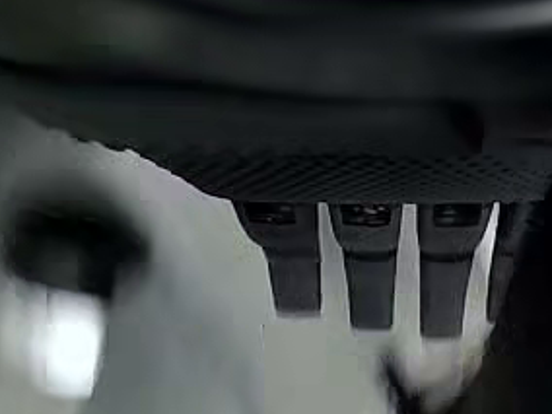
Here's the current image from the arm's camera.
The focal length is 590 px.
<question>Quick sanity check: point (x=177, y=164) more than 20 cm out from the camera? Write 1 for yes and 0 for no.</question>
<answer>0</answer>
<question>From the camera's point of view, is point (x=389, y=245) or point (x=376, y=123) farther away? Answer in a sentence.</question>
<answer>Looking at point (x=376, y=123) and point (x=389, y=245), the one further back is point (x=389, y=245).</answer>
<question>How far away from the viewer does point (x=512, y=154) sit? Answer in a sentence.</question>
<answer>Along the camera's viewing axis, point (x=512, y=154) is 6.7 cm out.</answer>
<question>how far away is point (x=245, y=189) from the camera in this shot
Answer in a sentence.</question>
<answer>The photo places point (x=245, y=189) at a depth of 9.6 cm.</answer>
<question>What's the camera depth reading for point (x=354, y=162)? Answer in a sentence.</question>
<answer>Point (x=354, y=162) is at a depth of 8.1 cm.</answer>
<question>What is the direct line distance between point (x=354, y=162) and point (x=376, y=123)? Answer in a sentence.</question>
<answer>Point (x=376, y=123) lies at a distance from point (x=354, y=162) of about 1.7 cm.</answer>
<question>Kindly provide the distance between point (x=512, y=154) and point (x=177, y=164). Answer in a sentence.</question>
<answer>Measured point to point, point (x=512, y=154) and point (x=177, y=164) are 4.5 cm apart.</answer>
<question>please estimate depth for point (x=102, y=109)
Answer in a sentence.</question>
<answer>From the lens, point (x=102, y=109) is about 6.9 cm away.</answer>
